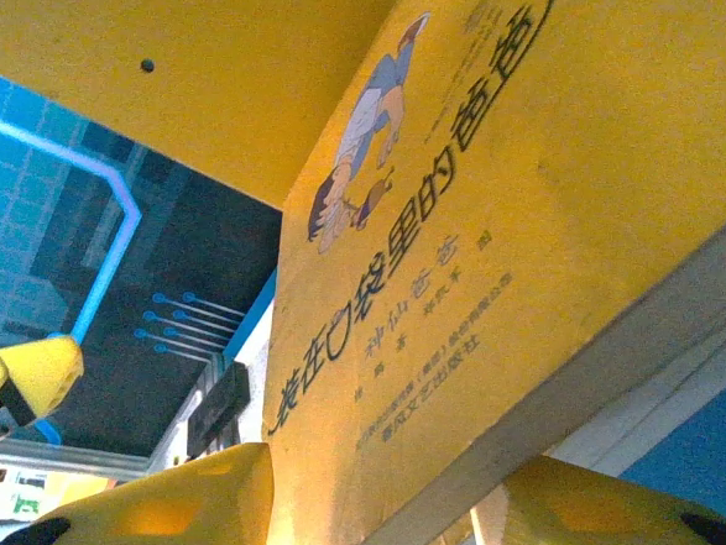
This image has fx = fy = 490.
estimated depth of the yellow book at 484,208: 9.3 cm
range to point 377,146: 16.8 cm
estimated depth of point 239,205: 68.8 cm
point 231,359 camera distance: 78.4 cm
camera-to-point 668,384 distance: 10.1 cm
